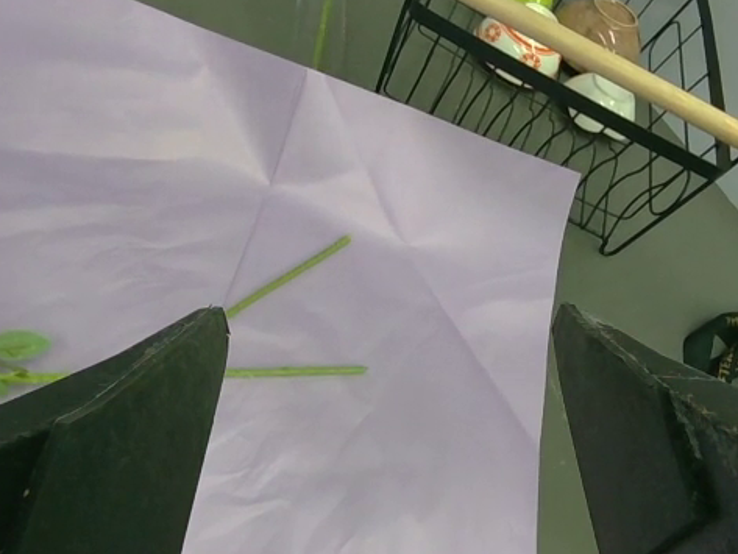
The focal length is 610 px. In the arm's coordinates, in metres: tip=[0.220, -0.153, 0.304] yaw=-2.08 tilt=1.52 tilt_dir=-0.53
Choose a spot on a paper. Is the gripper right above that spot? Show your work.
Paper: at (100, 170)
Going straight down, the gripper lands at: (231, 544)
Error right in the image ~ -0.143 m
Error up in the image ~ 0.257 m
Image right, in the arm's axes = (cos(yaw), sin(yaw)) = (cos(-2.08), sin(-2.08)) = (-0.487, -0.873)
Image up, in the arm's axes = (-sin(yaw), cos(yaw)) = (0.873, -0.487)
Move = error right * image right + error up * image up = -0.143 * (-0.487, -0.873) + 0.257 * (0.873, -0.487) = (0.294, 0.000) m
Target = tip + move = (0.220, -0.153) + (0.294, 0.000) = (0.514, -0.153) m
Distance to move = sqrt(0.294**2 + 0.000**2) = 0.294 m
Lined up (within 0.02 m)? 0.294 >= 0.02, so no
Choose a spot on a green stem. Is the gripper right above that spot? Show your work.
Green stem: at (329, 250)
Going straight down, the gripper lands at: (231, 544)
Error right in the image ~ 0.046 m
Error up in the image ~ 0.228 m
Image right, in the arm's axes = (cos(yaw), sin(yaw)) = (cos(-2.08), sin(-2.08)) = (-0.487, -0.873)
Image up, in the arm's axes = (-sin(yaw), cos(yaw)) = (0.873, -0.487)
Move = error right * image right + error up * image up = 0.046 * (-0.487, -0.873) + 0.228 * (0.873, -0.487) = (0.177, -0.151) m
Target = tip + move = (0.220, -0.153) + (0.177, -0.151) = (0.397, -0.304) m
Distance to move = sqrt(0.177**2 + (-0.151)**2) = 0.233 m
Lined up (within 0.02 m)? 0.233 >= 0.02, so no
